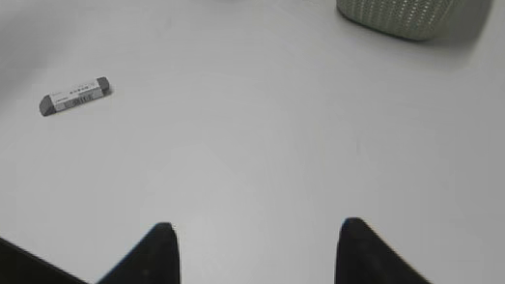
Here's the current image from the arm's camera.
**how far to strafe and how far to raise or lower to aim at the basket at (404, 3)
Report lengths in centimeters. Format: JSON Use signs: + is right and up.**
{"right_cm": 15, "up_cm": 2}

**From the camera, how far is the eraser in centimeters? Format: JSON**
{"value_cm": 44}

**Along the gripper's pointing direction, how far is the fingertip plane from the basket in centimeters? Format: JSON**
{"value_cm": 39}

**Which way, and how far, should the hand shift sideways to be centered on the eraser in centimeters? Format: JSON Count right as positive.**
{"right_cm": -16}

